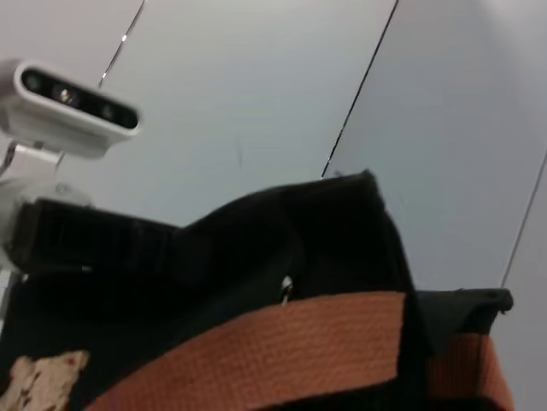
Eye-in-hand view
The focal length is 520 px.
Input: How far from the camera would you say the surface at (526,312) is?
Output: about 56.6cm
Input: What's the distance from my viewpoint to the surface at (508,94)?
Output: about 72.3cm
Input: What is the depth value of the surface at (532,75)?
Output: about 70.9cm
